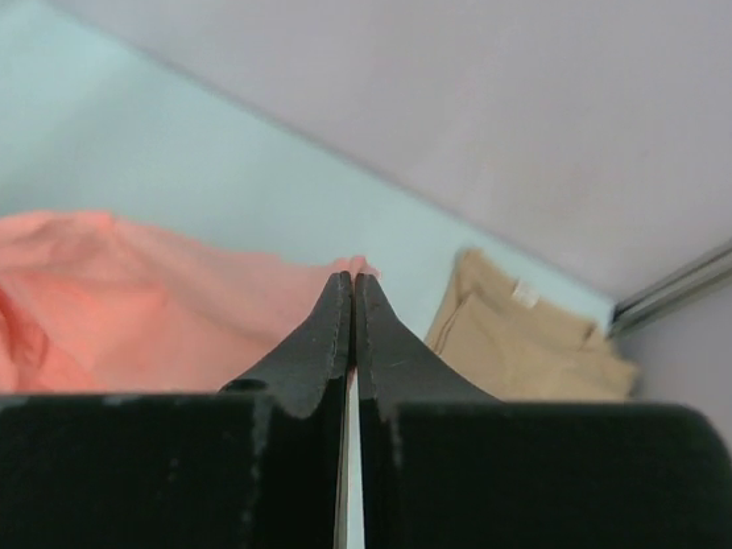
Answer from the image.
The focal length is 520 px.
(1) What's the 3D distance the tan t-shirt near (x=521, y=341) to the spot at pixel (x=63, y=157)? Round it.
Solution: 59 centimetres
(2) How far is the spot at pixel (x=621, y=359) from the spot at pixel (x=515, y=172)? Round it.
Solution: 28 centimetres
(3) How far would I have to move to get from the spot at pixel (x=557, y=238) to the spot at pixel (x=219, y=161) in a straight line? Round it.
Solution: 45 centimetres
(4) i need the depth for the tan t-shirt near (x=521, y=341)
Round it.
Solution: 62 centimetres
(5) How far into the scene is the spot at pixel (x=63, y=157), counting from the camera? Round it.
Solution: 61 centimetres
